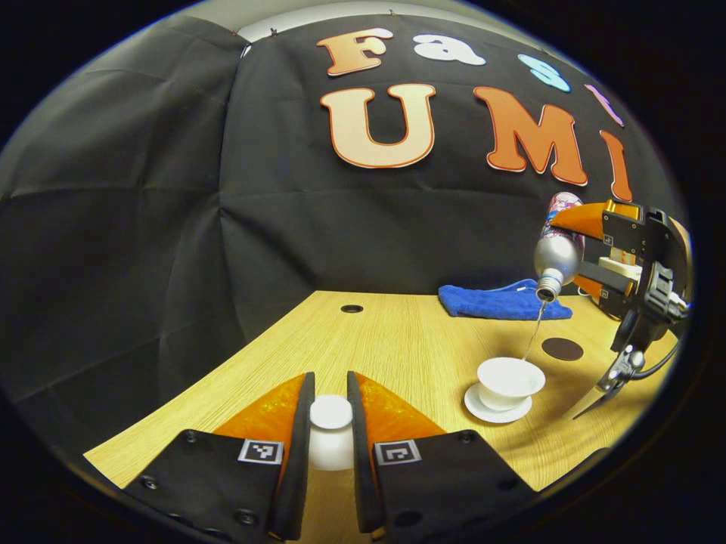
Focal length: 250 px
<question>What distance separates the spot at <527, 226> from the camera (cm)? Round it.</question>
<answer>58 centimetres</answer>
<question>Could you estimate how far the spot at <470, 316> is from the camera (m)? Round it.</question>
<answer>0.54 metres</answer>
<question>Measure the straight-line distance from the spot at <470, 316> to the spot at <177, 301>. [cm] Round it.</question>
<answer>70 centimetres</answer>
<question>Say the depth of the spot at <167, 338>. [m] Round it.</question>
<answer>0.40 metres</answer>
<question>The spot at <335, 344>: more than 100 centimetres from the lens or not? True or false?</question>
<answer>False</answer>
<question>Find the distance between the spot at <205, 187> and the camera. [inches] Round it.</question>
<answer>20 inches</answer>
